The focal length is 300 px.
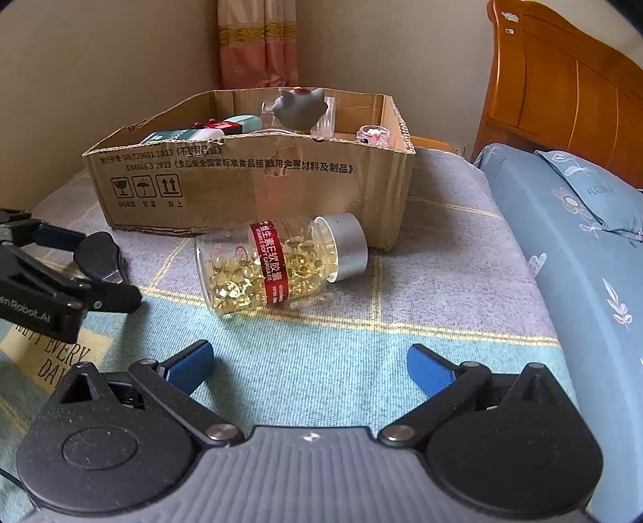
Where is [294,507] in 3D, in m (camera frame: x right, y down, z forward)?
(-0.003, 0.037, 0.037)

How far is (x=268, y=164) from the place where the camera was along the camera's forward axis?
0.563ft

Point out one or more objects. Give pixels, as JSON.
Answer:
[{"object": "wooden headboard", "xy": [563, 81]}]

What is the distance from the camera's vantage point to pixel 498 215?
10.32 inches

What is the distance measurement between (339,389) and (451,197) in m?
0.23

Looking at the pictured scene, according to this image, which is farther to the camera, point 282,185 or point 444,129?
point 444,129

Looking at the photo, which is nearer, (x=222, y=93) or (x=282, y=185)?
(x=282, y=185)

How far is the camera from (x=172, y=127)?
0.948 ft

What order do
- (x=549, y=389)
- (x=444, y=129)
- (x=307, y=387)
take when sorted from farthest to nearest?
1. (x=444, y=129)
2. (x=307, y=387)
3. (x=549, y=389)

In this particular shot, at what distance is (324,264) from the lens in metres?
0.16

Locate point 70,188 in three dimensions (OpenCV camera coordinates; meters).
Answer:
(-0.322, -0.117, 0.291)

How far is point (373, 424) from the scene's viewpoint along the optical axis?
0.12 metres

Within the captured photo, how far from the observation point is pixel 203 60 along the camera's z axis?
2.173 ft

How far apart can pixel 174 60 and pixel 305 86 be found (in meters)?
0.58

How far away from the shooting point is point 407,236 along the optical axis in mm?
226

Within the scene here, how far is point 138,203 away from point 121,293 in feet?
0.29

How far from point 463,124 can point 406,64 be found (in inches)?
12.94

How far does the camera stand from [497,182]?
0.73 metres
